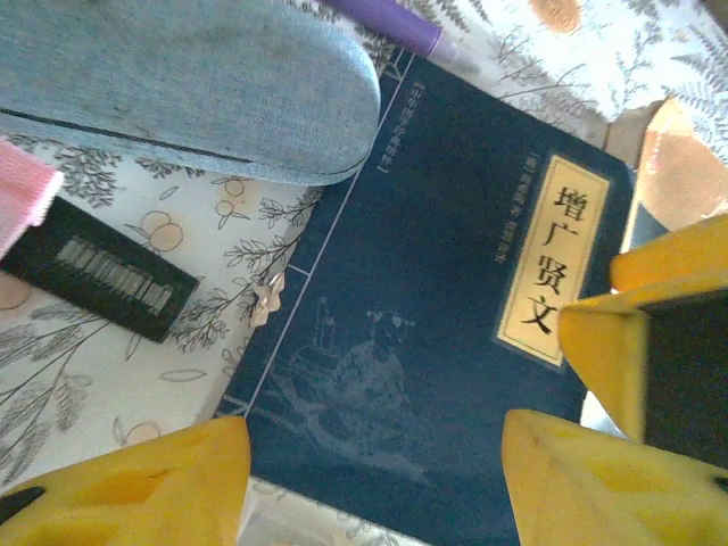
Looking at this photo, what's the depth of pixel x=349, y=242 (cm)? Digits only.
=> 16.7
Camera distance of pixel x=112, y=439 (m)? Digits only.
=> 0.134
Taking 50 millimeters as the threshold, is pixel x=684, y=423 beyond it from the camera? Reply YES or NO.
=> YES.
